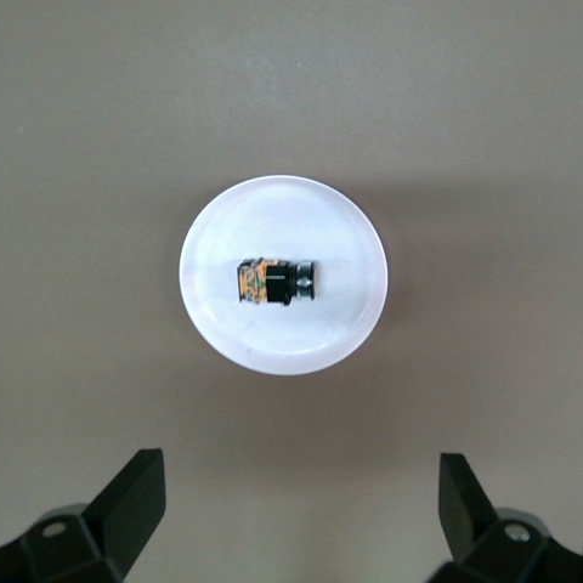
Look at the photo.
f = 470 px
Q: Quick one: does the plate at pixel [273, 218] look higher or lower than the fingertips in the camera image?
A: higher
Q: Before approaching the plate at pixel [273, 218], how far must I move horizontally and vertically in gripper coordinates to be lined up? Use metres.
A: left: 0.043 metres; up: 0.096 metres
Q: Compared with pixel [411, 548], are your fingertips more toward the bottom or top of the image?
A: top
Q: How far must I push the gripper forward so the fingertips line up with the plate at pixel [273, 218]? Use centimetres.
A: roughly 26.6 centimetres
